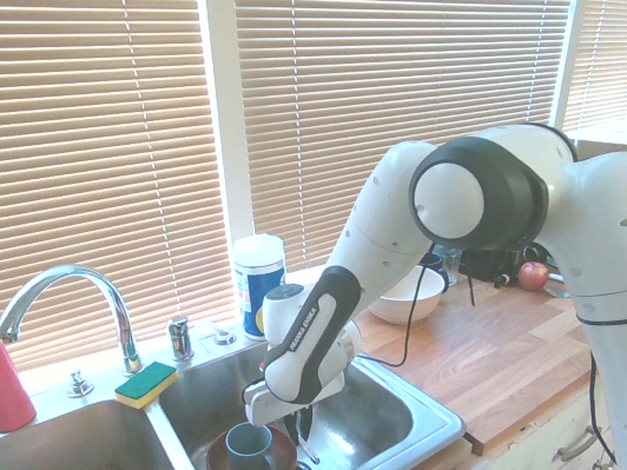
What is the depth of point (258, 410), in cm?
83.9
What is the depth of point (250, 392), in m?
0.83
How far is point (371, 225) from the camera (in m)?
0.56
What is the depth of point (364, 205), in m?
0.56
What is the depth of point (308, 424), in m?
0.92
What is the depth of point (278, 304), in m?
0.76
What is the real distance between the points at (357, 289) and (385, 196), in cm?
12.2
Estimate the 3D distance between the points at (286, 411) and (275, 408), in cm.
2.9
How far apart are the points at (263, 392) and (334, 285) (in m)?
0.33
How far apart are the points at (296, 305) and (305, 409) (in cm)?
25.5
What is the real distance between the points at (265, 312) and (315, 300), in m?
0.19
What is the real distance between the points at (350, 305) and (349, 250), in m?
0.07
